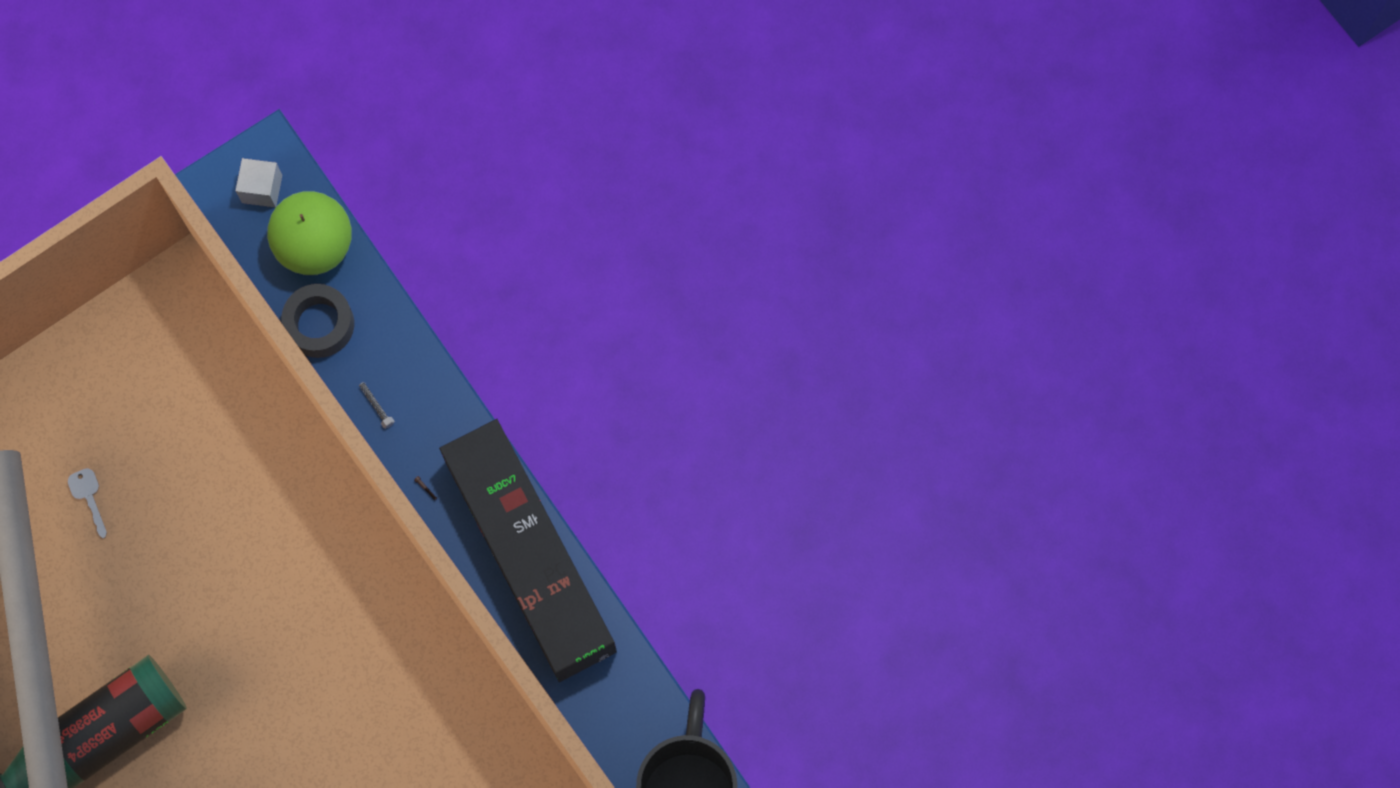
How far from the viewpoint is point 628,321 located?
2.69 meters

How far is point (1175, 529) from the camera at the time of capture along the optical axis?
262.2cm

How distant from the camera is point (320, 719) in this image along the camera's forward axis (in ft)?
5.70

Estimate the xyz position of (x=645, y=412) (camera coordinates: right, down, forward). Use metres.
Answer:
(-0.058, 0.020, 2.661)

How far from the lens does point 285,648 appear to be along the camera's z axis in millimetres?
1751

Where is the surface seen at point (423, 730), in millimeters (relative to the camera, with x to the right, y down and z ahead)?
(-193, 235, 1734)

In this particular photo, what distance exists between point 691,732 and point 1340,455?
1204 mm

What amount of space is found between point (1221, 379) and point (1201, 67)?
0.36 metres

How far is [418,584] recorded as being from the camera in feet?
5.78

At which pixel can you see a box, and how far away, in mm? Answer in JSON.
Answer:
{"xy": [528, 550], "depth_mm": 1728}

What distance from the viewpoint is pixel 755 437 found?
2.65 meters

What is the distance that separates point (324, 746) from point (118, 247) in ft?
1.26

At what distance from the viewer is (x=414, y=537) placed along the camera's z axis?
1.65 m

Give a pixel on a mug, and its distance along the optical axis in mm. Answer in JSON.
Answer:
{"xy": [688, 757], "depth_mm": 1727}

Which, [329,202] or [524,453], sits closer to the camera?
[329,202]

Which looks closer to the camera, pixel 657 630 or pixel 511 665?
pixel 511 665

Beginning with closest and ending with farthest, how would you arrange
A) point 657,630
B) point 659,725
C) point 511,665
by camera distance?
1. point 511,665
2. point 659,725
3. point 657,630

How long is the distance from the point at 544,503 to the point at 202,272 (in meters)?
0.31

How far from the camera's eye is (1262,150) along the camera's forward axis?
2737 millimetres
